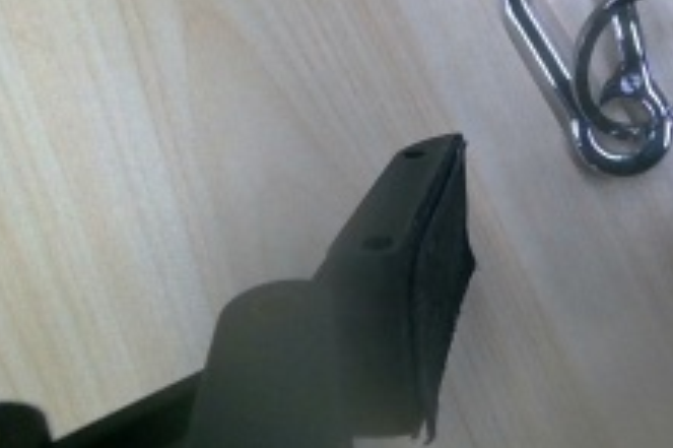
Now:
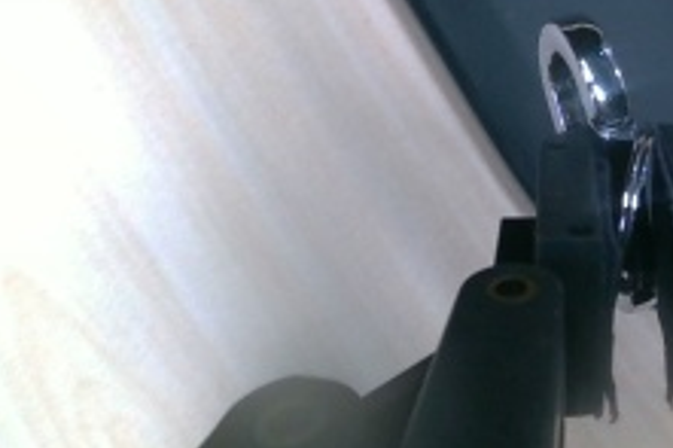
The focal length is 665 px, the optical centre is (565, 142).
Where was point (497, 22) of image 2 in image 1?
out of view
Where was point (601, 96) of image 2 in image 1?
moved
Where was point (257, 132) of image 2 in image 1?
out of view
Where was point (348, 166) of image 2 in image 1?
out of view
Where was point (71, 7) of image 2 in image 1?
out of view
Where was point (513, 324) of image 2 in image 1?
on the gripper
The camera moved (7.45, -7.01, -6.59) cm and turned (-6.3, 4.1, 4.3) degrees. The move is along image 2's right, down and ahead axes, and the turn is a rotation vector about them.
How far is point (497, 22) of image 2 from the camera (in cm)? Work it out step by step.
In image 1: out of view, so can't triangulate
Estimated depth: about 19.2 cm
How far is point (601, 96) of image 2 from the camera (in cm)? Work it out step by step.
In image 1: it moved, so can't triangulate
Estimated depth: about 10.8 cm
